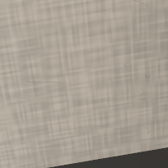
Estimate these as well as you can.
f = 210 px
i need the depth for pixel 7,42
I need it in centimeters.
18.4
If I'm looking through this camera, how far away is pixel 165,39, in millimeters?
226
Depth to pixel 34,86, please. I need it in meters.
0.196
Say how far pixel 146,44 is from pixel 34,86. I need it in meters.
0.112
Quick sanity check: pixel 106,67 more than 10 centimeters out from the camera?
Yes
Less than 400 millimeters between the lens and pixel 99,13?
Yes
